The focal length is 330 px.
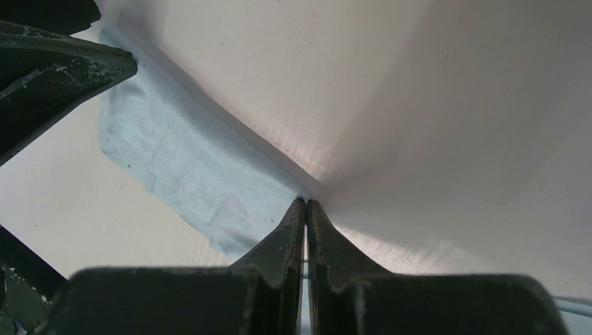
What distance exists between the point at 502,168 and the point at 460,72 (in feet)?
0.123

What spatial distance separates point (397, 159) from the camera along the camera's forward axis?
129 mm

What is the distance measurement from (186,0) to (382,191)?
0.396 ft

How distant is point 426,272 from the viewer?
0.137m

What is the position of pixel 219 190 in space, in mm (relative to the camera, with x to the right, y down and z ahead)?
(-39, 12, 170)

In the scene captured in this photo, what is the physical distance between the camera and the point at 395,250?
5.52 inches

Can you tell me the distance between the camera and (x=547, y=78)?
0.101 m

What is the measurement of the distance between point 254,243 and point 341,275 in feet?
0.353

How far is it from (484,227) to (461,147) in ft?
0.108

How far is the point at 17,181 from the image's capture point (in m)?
0.255

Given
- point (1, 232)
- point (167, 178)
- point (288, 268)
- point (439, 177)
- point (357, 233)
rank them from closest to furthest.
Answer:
point (288, 268)
point (439, 177)
point (357, 233)
point (167, 178)
point (1, 232)

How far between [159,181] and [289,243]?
122 millimetres

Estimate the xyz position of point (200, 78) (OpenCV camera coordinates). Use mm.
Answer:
(-45, -42, 157)

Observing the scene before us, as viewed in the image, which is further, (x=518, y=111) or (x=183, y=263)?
(x=183, y=263)

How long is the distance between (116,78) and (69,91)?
1.9cm

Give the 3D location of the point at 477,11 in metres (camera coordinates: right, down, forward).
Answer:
(0.059, -0.051, 0.104)

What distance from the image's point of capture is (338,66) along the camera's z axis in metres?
0.128

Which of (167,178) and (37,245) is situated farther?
(37,245)

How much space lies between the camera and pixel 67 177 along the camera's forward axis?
226 mm

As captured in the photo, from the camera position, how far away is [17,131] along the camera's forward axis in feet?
0.449

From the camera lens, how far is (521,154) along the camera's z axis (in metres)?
0.110

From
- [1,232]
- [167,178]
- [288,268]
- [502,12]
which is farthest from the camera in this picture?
[1,232]

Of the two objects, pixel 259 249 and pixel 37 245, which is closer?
pixel 259 249
